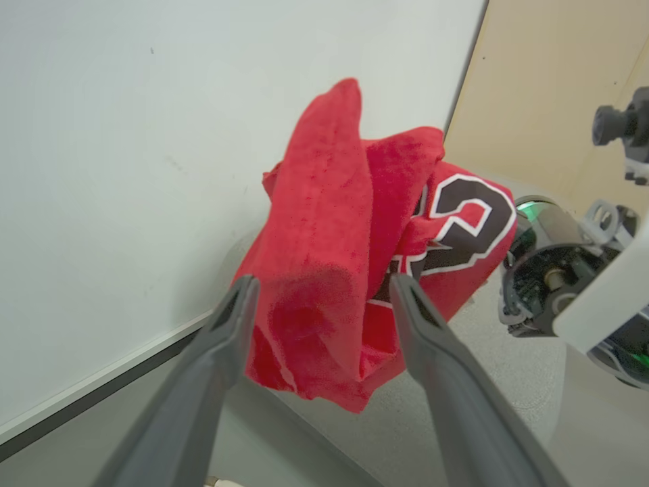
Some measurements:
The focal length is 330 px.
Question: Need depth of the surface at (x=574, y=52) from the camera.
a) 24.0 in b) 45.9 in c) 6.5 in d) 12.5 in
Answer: b)

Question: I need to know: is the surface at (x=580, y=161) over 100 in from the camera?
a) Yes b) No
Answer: b)

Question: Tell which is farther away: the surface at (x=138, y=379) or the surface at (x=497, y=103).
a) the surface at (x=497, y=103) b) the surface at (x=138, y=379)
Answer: a)

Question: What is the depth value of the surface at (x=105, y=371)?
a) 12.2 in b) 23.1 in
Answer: b)

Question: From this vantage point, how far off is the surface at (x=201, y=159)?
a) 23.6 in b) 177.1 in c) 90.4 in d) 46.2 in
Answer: a)

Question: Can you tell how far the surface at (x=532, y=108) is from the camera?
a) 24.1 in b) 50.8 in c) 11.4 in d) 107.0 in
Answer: b)

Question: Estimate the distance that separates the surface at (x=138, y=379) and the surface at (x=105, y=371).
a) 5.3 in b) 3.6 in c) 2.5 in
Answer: b)

